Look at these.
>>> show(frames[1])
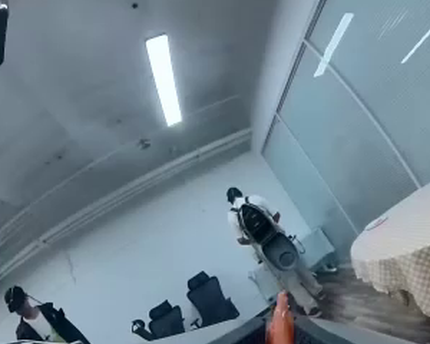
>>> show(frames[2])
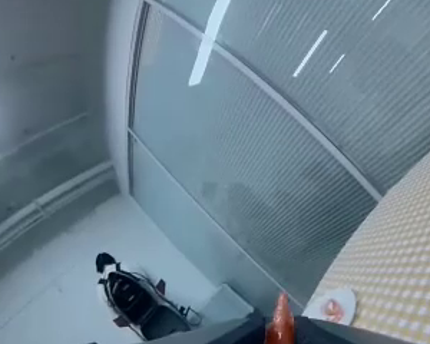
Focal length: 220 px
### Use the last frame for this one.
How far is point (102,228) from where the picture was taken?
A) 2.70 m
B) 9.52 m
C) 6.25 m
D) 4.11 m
A)

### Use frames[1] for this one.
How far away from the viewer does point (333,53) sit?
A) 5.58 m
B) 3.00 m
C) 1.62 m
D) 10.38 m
C)

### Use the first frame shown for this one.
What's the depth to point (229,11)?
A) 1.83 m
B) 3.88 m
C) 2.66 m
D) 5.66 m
C)

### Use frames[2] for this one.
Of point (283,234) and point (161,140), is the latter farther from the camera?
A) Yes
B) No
A)

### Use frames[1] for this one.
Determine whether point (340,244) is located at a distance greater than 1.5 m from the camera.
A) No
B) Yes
B)

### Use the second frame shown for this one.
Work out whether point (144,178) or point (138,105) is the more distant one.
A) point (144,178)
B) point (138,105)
A)

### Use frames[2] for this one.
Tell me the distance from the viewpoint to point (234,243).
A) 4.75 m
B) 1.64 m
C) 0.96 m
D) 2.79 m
B)

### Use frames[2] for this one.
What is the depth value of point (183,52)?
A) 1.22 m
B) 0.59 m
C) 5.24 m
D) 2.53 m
A)

